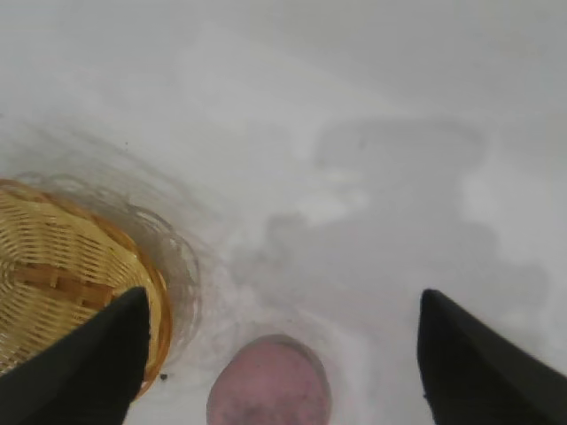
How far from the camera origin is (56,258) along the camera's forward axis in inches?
10.83

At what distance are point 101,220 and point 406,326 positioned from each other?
0.560ft

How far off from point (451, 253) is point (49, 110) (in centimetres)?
25.3

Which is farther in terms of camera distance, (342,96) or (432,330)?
(342,96)

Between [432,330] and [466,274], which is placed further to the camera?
[466,274]

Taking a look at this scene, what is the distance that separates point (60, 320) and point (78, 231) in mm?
58

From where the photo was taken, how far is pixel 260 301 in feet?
0.849

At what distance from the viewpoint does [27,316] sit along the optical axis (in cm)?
27.6

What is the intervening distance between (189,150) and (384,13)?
13.2cm

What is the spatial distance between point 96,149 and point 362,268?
0.175 m

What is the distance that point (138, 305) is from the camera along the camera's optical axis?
108 mm

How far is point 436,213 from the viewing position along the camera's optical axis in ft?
0.784

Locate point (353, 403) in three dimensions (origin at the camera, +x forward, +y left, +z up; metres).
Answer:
(0.248, -0.037, -0.109)

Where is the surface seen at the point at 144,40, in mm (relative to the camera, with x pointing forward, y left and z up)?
(273, 84, 97)

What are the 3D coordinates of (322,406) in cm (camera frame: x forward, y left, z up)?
(23.1, -1.9, -10.3)

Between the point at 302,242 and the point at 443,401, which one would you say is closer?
the point at 443,401

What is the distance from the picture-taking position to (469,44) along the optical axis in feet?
0.774

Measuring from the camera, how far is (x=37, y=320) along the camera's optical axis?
27.5 centimetres

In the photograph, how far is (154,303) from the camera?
23.8 cm

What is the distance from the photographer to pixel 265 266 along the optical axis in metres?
0.258

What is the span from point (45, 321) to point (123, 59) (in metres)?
0.164
